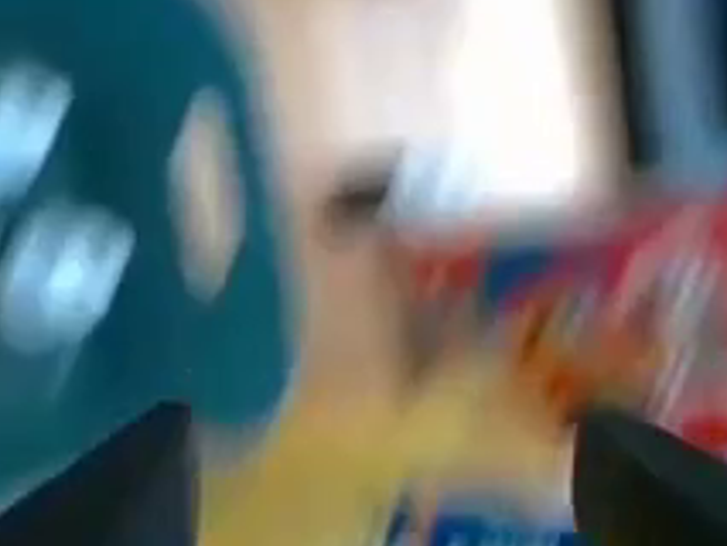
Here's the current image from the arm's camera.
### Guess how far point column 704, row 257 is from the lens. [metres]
0.294m, roughly.

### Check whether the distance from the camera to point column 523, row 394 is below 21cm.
no

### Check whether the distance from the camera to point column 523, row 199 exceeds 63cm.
no

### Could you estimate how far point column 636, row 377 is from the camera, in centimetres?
The camera is 31.4cm from point column 636, row 377.

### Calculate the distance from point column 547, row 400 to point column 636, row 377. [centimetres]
Just about 3.0cm.

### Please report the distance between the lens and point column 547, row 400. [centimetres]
I'd say 33.3cm.

